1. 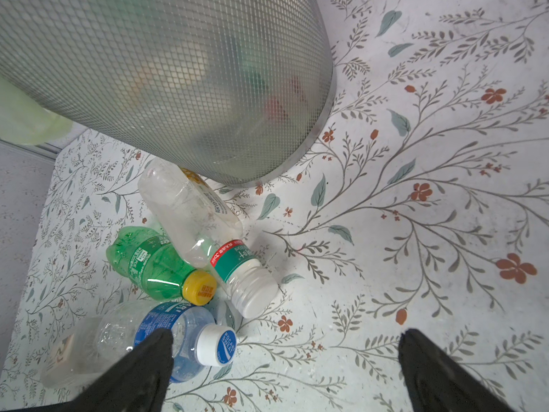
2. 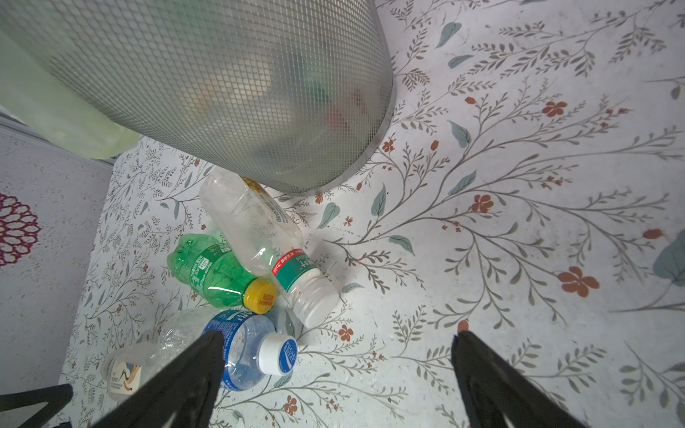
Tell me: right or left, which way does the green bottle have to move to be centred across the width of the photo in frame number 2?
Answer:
right
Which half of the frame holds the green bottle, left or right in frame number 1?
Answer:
left
